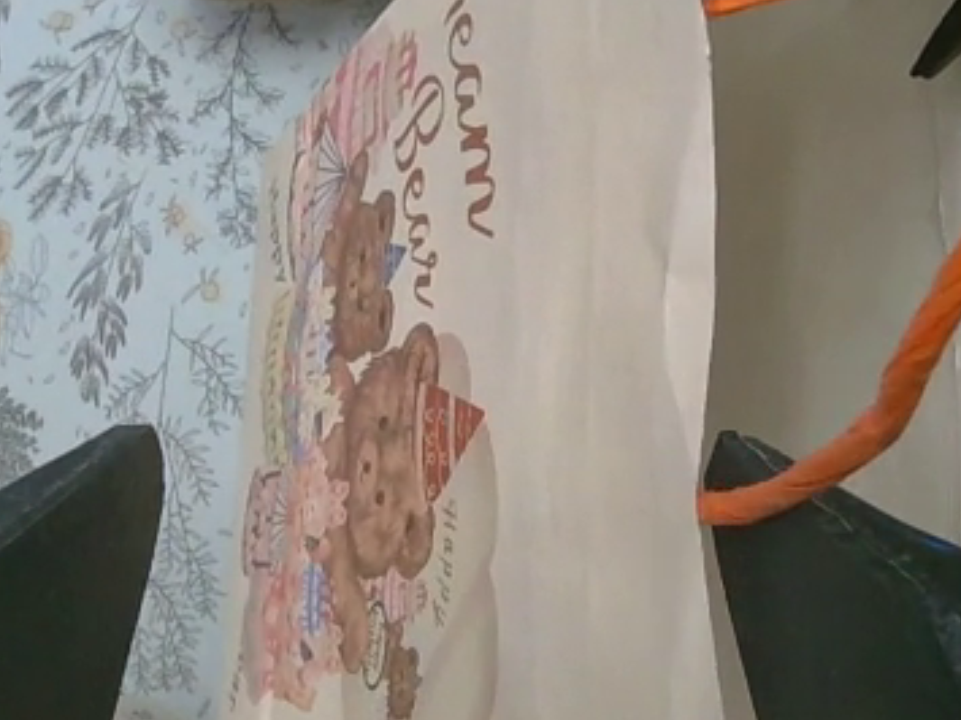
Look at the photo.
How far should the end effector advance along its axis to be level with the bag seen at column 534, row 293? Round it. approximately 4 cm
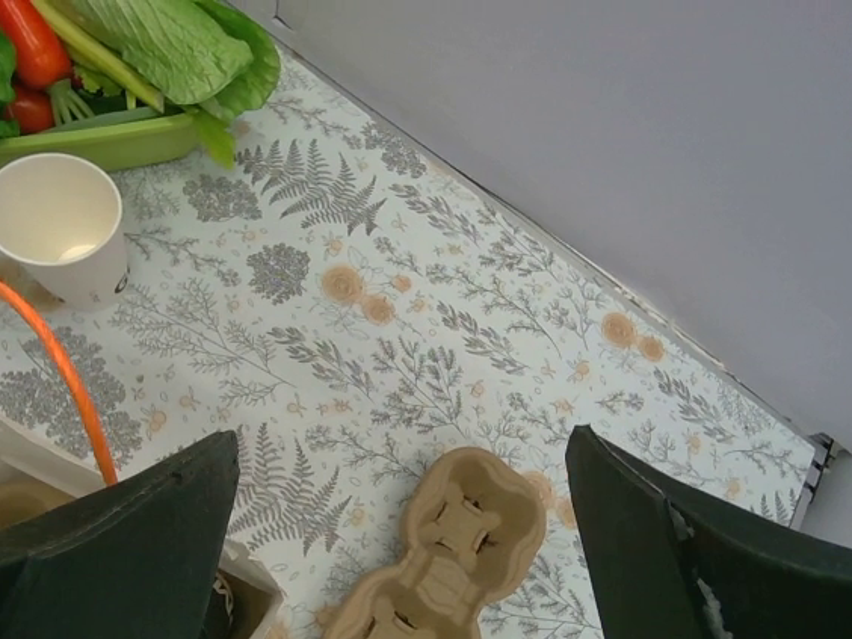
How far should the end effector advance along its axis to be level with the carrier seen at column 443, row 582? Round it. approximately 8 cm
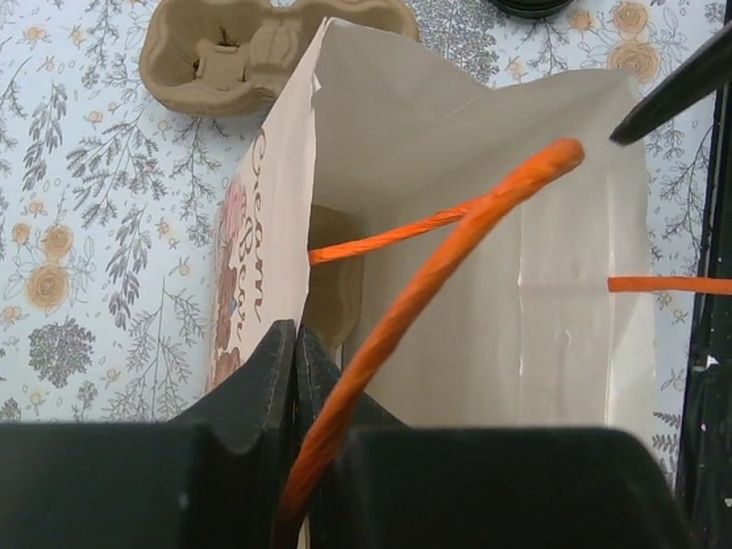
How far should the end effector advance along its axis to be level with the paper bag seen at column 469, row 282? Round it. approximately 8 cm
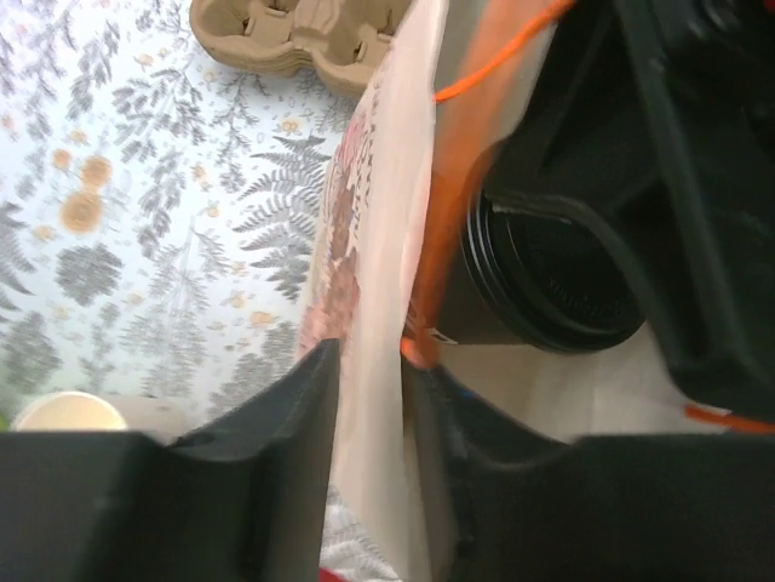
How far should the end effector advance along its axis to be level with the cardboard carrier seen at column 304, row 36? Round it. approximately 34 cm
